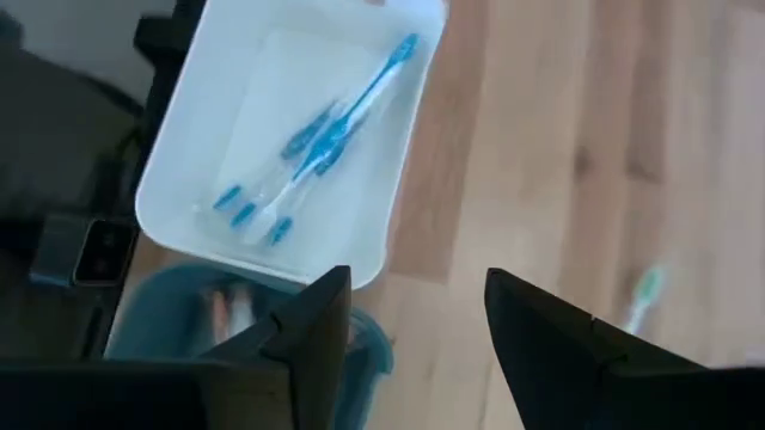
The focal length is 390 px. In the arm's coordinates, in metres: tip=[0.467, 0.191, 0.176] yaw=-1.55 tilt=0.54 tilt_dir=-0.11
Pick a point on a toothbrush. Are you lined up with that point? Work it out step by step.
Toothbrush: at (338, 133)
Where the gripper would land: (377, 284)
Offset right in the image ~ -0.029 m
Offset up in the image ~ 0.103 m
Image right, in the arm's axes = (cos(yaw), sin(yaw)) = (cos(-1.55), sin(-1.55)) = (0.021, -1.000)
Image up, in the arm's axes = (-sin(yaw), cos(yaw)) = (1.000, 0.021)
Move = offset right * image right + offset up * image up = -0.029 * (0.021, -1.000) + 0.103 * (1.000, 0.021) = (0.102, 0.031) m
Goal = tip + move = (0.467, 0.191) + (0.102, 0.031) = (0.569, 0.222) m
Distance to move = sqrt(0.102**2 + 0.031**2) = 0.107 m
Lined up (within 0.02 m)? 0.107 >= 0.02, so no
